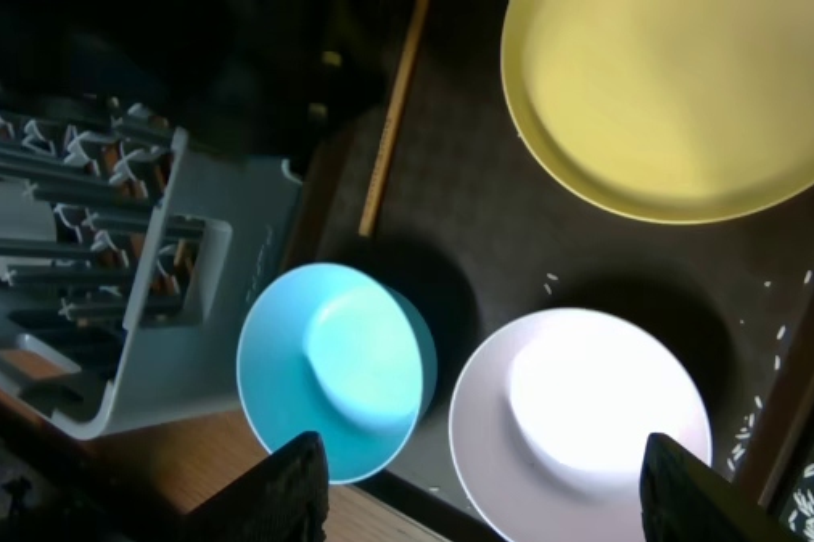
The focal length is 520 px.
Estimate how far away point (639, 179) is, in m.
0.27
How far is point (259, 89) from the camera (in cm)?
17.2
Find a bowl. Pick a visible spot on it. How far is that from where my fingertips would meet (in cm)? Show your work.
Where the fingertips would meet: at (476, 479), depth ~ 9.5 cm
Bowl: at (573, 385), depth ~ 27.3 cm
Ahead = object depth - fingertip depth = 27.3 - 9.5 = 17.8 cm
Right of the fingertips ~ 5.0 cm
Down from the fingertips ~ 1.6 cm
Distance = sqrt(ahead**2 + right**2 + down**2) = sqrt(17.8**2 + 5.0**2 + 1.6**2) = 18.6 cm
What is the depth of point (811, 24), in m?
0.24
